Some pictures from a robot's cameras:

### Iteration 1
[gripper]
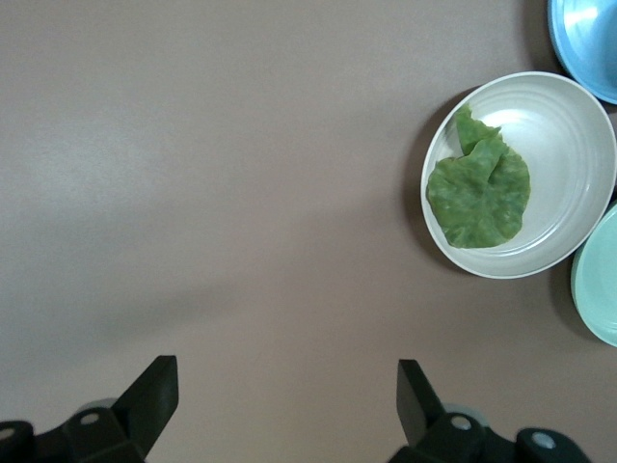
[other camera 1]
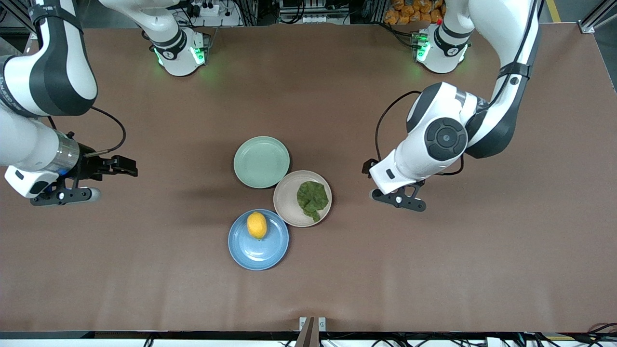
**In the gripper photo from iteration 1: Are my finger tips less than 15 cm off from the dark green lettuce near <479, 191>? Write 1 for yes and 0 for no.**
0


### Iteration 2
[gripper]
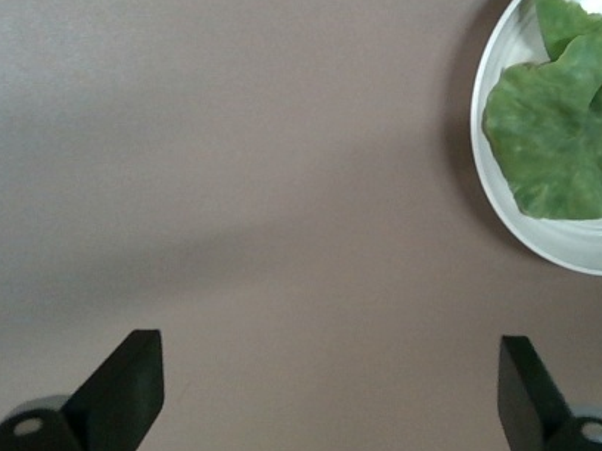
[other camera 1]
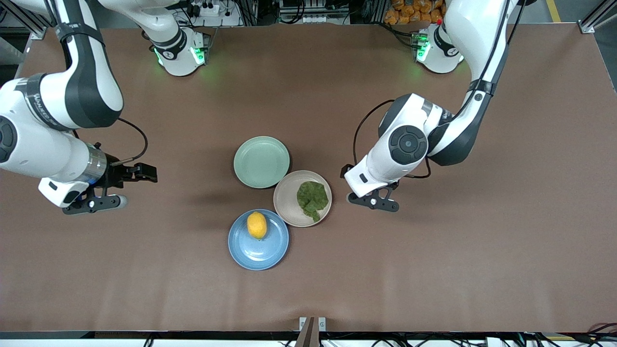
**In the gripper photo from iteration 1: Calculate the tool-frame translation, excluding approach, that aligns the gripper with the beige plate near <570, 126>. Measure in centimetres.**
26.3 cm to the right and 15.1 cm up

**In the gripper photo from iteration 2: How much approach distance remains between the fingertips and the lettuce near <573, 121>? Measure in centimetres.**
16.3 cm

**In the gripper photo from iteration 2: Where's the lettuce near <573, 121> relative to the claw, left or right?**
right

